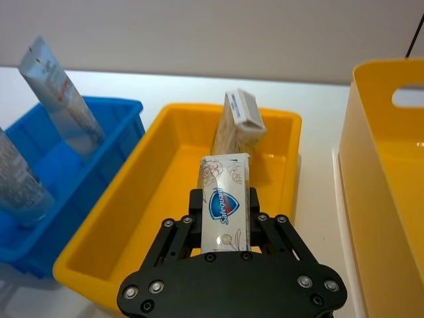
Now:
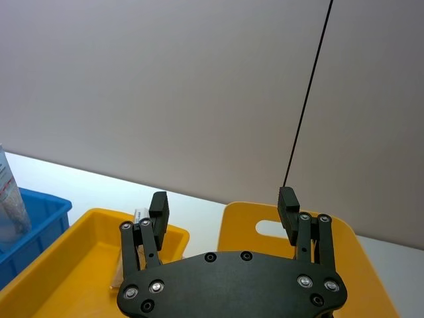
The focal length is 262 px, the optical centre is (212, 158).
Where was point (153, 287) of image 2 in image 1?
on the gripper
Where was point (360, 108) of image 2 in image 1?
out of view
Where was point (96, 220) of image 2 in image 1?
[175, 118]
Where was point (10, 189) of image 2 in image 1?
[70, 92]
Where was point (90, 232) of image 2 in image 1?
[171, 133]
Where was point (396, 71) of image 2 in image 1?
out of view
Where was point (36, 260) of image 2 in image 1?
[123, 167]
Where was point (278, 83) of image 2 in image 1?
out of view
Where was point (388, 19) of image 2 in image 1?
out of view
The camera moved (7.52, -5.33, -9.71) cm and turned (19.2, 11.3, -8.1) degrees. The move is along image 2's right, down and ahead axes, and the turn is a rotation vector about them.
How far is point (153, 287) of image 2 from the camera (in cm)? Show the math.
Same point in image 1: it moves with the camera, so can't triangulate
Depth by eye ≈ 10.5 cm
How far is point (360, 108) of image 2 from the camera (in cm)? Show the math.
Same point in image 1: out of view, so can't triangulate
Depth by eye ≈ 43.8 cm
